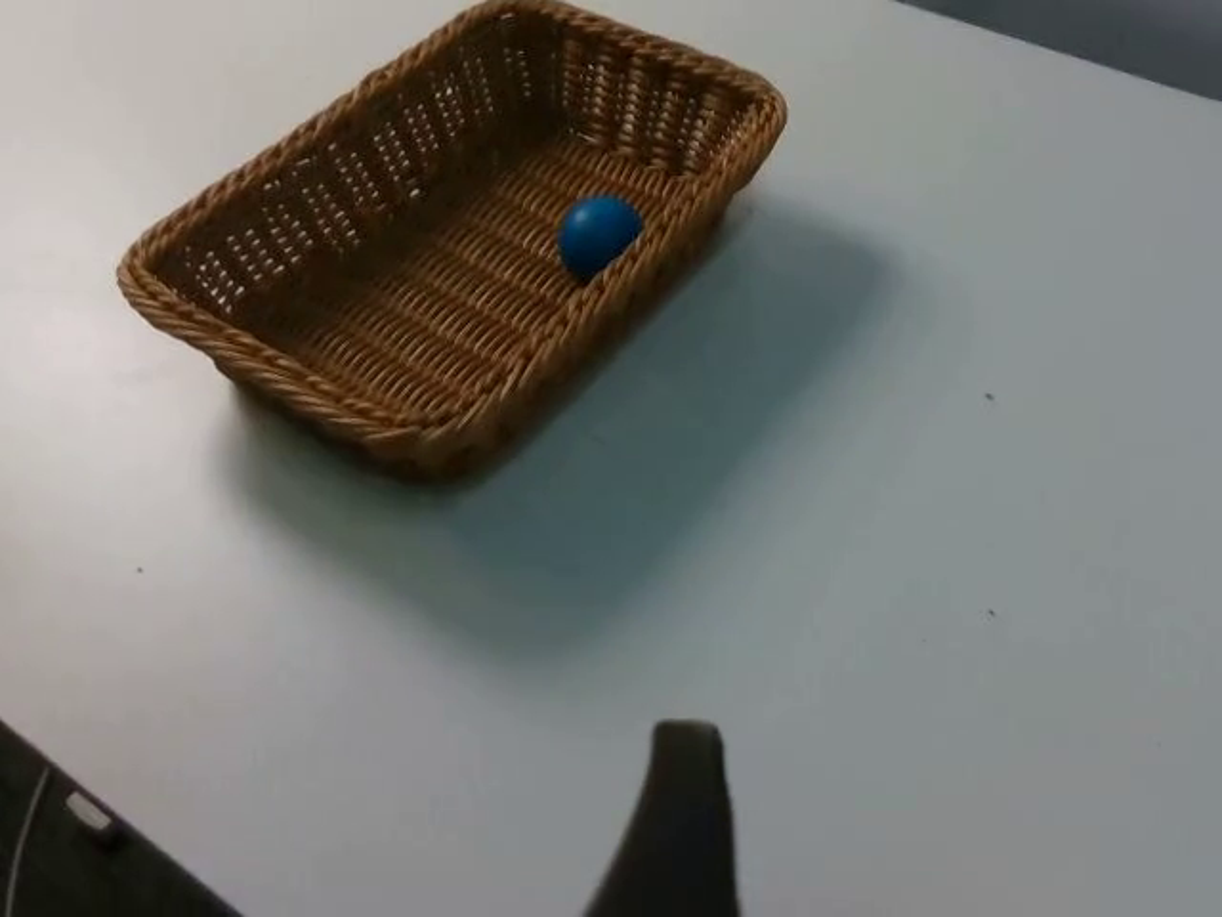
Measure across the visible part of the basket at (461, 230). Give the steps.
Physical size ≈ 18.6 cm
Edges: (351, 92), (602, 348)
Size in the image = √((602 - 351)² + (348 - 92)²) = 359 px
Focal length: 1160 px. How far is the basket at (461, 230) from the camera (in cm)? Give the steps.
Depth = focal length × physical size / size in the image = 1160 × 18.6 / 359 = 60.1 cm
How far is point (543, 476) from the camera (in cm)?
51.6
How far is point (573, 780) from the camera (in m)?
0.423
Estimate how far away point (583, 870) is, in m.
0.402
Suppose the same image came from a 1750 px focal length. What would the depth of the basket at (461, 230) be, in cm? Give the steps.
Depth = focal length × physical size / size in the image = 1750 × 18.6 / 359 = 90.7 cm
